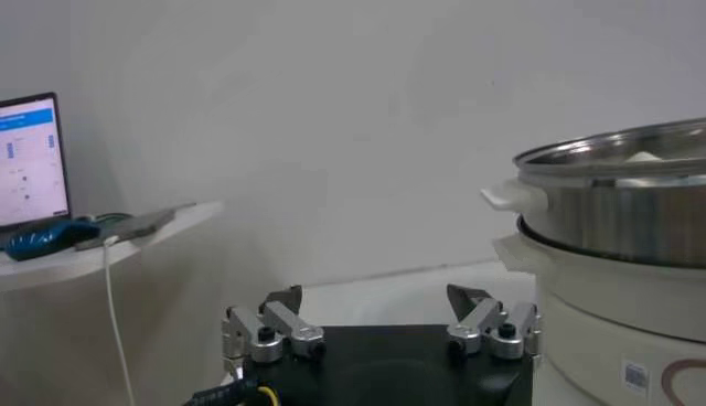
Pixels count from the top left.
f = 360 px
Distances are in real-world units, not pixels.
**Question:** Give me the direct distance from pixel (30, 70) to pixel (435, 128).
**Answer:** 32.2 inches

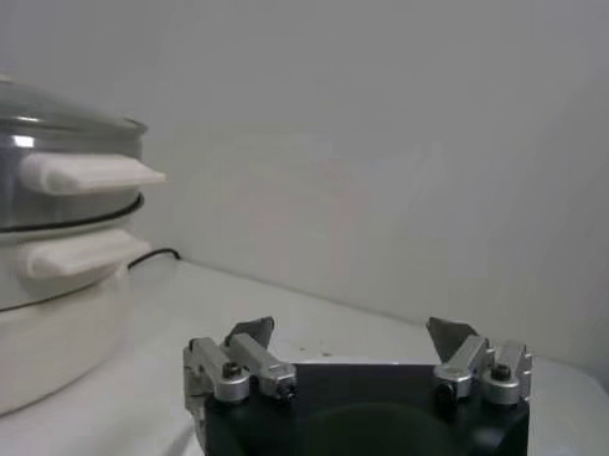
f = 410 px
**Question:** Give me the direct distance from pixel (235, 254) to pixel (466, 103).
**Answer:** 16.1 inches

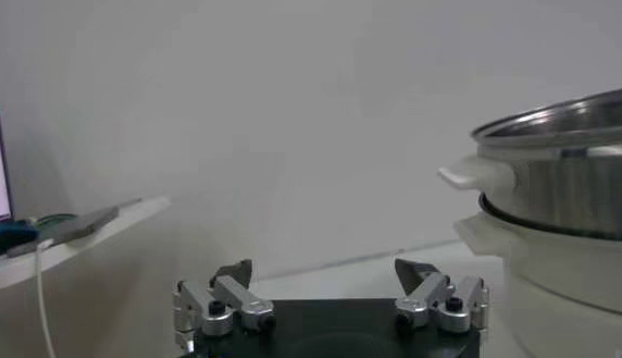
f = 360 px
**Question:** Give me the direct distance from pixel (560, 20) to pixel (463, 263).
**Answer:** 16.8 inches

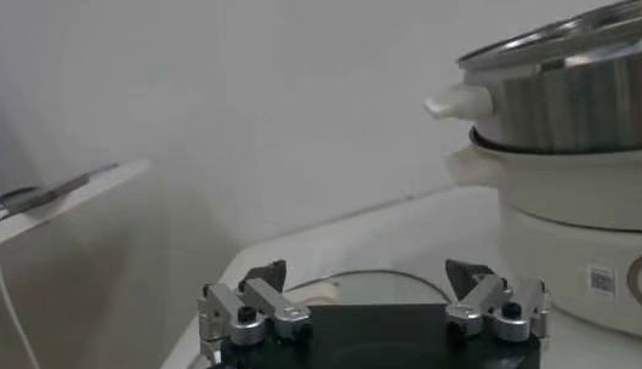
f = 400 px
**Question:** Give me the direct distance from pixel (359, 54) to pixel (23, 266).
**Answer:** 30.2 inches

